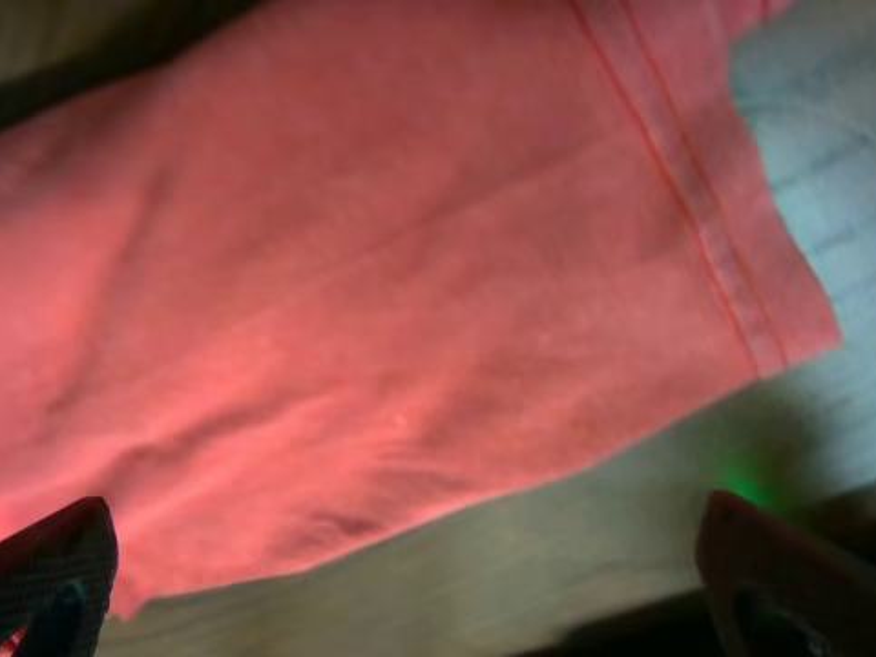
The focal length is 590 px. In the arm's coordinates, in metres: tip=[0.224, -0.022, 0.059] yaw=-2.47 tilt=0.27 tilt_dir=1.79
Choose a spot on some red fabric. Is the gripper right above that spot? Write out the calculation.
Red fabric: pixel (327, 283)
Spot straight below the gripper: (433, 314)
Gap right in the image: about -0.026 m
Gap up in the image: about 0.006 m
Image right, in the arm's axes = (cos(yaw), sin(yaw)) = (cos(-2.47), sin(-2.47)) = (-0.783, -0.622)
Image up, in the arm's axes = (-sin(yaw), cos(yaw)) = (0.622, -0.783)
Move = gap right * image right + gap up * image up = -0.026 * (-0.783, -0.622) + 0.006 * (0.622, -0.783) = (0.024, 0.011) m
New position = tip + move = (0.224, -0.022) + (0.024, 0.011) = (0.248, -0.011) m
Distance to move = sqrt(0.024^2 + 0.011^2) = 0.026 m
Lined up (within 0.02 m)? 0.026 >= 0.02, so no
